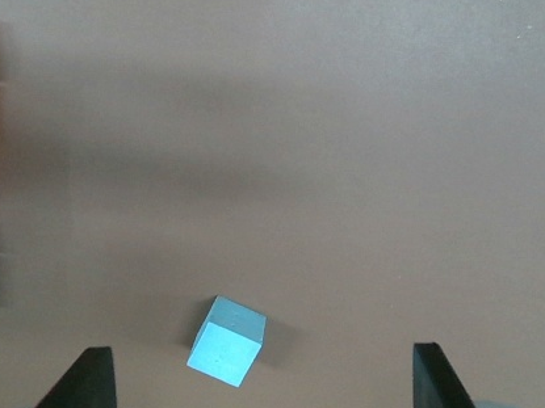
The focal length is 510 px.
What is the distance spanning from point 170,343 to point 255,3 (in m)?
0.394

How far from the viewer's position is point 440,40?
1.596 ft

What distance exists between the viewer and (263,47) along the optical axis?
50.2 centimetres

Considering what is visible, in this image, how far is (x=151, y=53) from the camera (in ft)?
1.681

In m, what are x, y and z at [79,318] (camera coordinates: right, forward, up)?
(-0.223, 0.612, -0.132)

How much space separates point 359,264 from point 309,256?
0.056 m

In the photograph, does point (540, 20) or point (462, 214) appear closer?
point (540, 20)

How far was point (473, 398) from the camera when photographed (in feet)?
1.993

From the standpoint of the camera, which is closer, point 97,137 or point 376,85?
point 376,85

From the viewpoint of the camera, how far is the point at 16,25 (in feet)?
1.687

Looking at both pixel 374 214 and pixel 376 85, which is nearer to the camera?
pixel 376 85

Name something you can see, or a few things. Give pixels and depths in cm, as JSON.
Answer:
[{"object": "light-blue cube", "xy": [225, 341], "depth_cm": 54.2}]

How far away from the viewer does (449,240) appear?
55.0cm

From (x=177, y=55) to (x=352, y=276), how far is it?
302mm

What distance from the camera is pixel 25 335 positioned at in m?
0.624

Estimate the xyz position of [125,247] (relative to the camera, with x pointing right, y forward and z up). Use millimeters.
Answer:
(-163, 580, -48)

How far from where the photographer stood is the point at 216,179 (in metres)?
0.548

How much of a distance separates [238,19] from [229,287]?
293 mm
